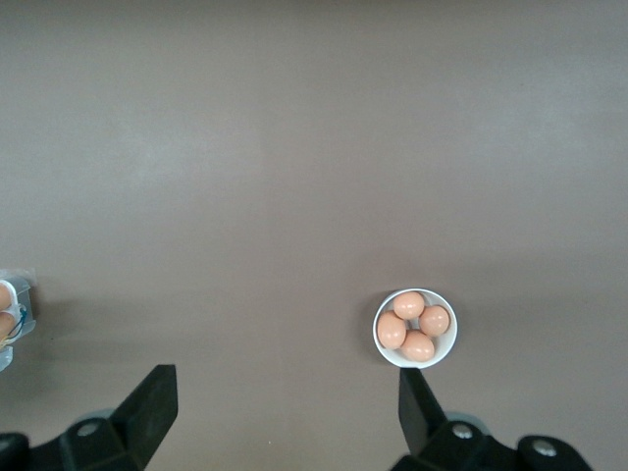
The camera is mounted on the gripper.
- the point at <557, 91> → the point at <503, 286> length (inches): 11.3
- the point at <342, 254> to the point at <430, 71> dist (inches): 11.4
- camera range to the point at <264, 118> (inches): 21.6
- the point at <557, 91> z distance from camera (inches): 20.9
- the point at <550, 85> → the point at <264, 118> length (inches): 16.1
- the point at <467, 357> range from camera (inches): 23.0
